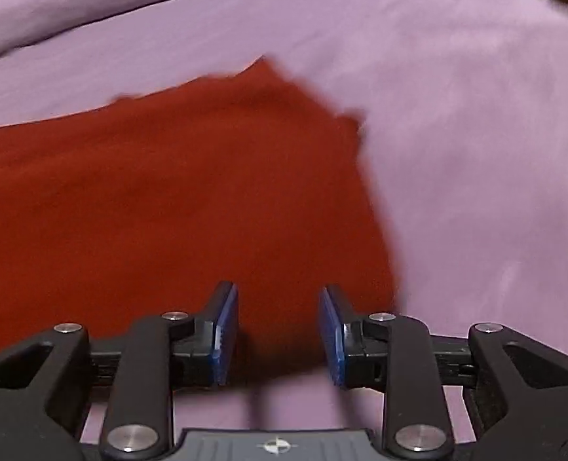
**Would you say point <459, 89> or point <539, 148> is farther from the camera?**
point <459, 89>

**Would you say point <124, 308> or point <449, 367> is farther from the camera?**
point <124, 308>

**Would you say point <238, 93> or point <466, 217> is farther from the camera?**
point <238, 93>

